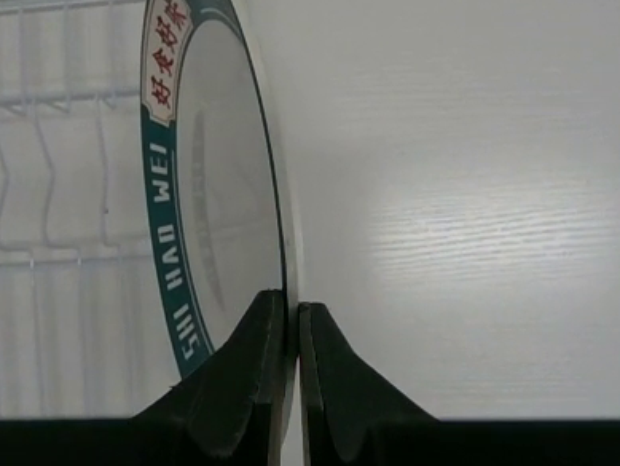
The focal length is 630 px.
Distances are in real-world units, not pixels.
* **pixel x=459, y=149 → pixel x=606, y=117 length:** 9.3 cm
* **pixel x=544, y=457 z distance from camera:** 3.3 cm
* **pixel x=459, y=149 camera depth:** 40.1 cm
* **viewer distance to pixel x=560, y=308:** 39.9 cm
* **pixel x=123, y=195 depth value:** 41.5 cm
